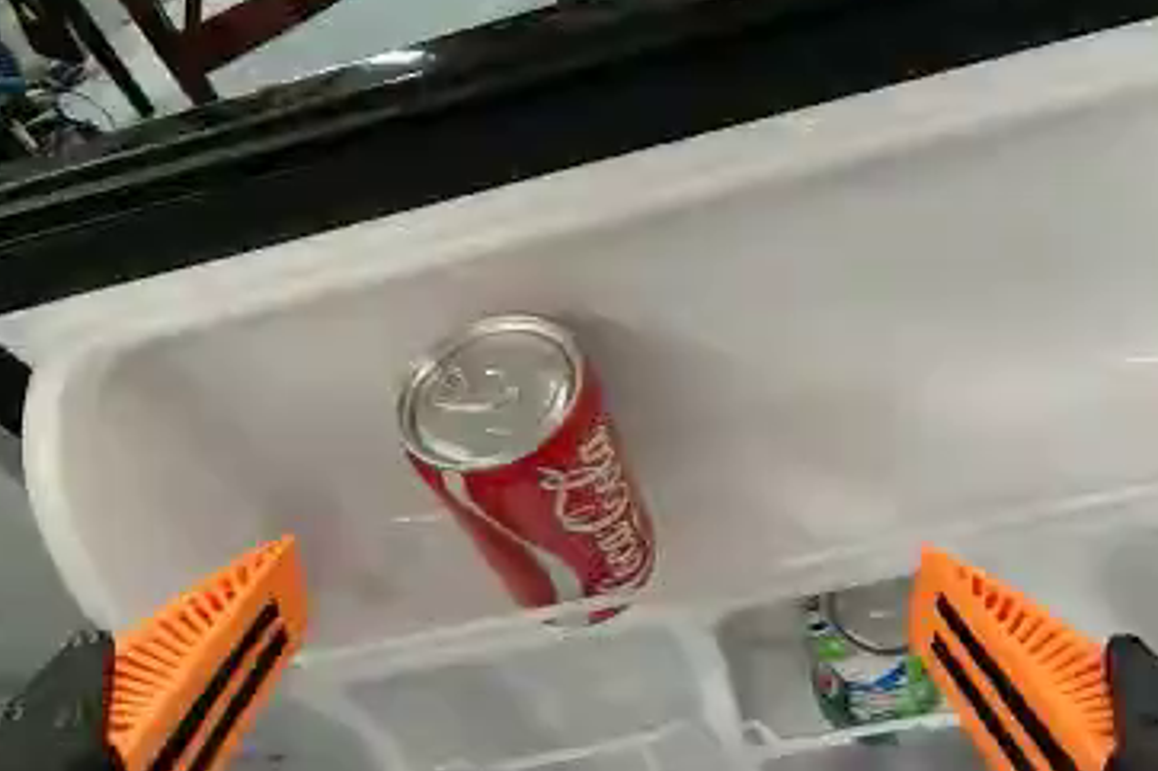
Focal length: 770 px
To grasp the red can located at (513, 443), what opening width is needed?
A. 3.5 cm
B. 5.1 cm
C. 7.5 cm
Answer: B
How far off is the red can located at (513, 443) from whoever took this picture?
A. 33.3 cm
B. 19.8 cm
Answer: B
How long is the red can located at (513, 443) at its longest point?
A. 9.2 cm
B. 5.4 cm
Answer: A
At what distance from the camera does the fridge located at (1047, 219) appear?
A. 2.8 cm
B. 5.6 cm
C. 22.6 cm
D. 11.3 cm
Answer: C
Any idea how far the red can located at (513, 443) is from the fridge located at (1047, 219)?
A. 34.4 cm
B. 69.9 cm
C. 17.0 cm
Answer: C
